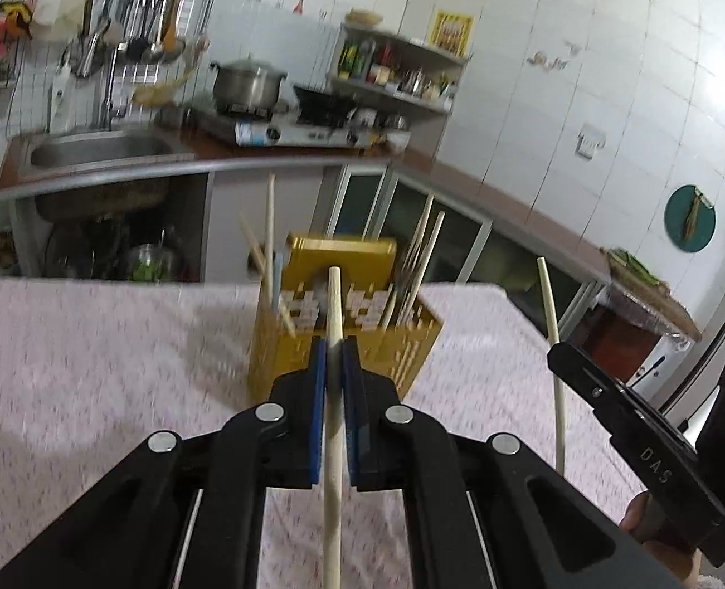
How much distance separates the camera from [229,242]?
112.6 centimetres

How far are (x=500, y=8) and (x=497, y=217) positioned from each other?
133.4 cm

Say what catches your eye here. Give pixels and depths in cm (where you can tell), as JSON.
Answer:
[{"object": "corner spice shelf", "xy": [400, 69], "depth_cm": 165.9}, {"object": "steel sink", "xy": [100, 153], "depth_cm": 71.9}, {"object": "pale wooden chopstick", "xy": [334, 465]}, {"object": "pot", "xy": [250, 86], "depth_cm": 95.7}, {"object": "pink tablecloth", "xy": [55, 381], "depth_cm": 23.2}, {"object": "yellow utensil holder", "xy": [278, 354], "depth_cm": 24.5}]

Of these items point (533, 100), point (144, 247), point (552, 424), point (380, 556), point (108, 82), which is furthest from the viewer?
point (533, 100)

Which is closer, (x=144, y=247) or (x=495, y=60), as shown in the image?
(x=144, y=247)

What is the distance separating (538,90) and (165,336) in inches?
77.57

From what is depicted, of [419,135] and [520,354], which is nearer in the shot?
[520,354]

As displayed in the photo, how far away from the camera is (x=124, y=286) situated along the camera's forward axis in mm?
378

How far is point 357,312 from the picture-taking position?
1.181 ft

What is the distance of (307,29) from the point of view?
132.8 centimetres

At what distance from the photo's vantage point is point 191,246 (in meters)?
1.055

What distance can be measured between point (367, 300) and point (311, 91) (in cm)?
123.8

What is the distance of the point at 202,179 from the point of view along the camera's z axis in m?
0.886

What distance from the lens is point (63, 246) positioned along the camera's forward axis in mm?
953

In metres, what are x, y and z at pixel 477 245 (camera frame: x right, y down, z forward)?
(0.485, -0.197, 1.378)

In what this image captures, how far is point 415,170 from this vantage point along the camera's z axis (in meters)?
1.464

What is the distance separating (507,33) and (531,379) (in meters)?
1.903

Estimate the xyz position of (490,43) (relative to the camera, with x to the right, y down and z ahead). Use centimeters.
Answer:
(77.5, -139.4, 147.5)
